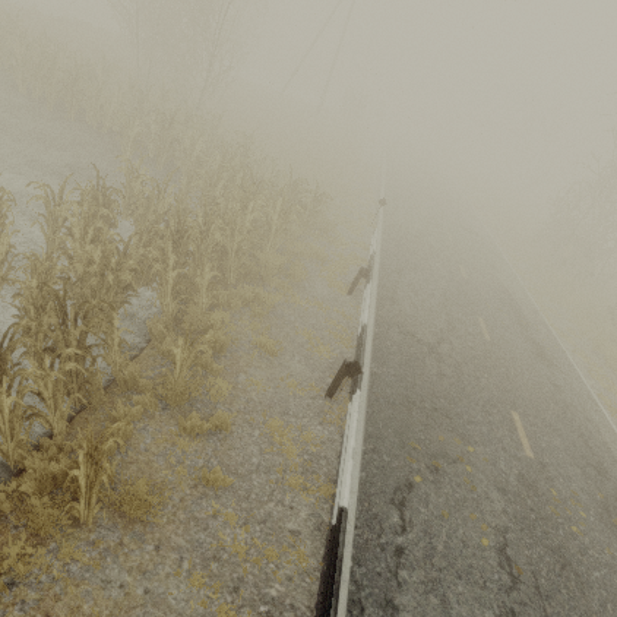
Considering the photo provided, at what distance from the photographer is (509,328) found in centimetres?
1561

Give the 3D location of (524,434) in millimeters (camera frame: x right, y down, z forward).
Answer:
(4591, 2736, 9913)

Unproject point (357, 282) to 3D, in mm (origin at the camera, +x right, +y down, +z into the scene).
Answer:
(1307, -627, 12907)

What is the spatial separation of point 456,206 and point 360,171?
7.31 m

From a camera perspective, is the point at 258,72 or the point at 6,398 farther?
the point at 258,72

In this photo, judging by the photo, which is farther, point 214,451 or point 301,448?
point 301,448

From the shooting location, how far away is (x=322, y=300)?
12.2 metres

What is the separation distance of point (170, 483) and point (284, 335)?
4711mm

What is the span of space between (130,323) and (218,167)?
20.8ft

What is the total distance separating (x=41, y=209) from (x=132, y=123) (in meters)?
5.42

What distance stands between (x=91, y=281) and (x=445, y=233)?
64.9 ft

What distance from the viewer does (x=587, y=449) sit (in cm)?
1063

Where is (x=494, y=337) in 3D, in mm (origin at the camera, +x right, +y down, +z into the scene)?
(5587, 930, 14296)

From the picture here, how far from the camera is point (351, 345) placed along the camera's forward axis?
10.5 meters

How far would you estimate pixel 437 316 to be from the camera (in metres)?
13.8

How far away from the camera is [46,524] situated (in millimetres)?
4450

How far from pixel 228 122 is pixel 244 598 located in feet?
83.9

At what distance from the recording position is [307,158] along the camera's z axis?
2481 centimetres

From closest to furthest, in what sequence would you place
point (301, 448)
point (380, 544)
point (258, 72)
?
point (380, 544) < point (301, 448) < point (258, 72)

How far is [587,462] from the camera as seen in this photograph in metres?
10.1

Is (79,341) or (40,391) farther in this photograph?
(79,341)

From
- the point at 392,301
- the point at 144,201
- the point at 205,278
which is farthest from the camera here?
the point at 392,301

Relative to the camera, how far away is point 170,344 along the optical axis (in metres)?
7.70
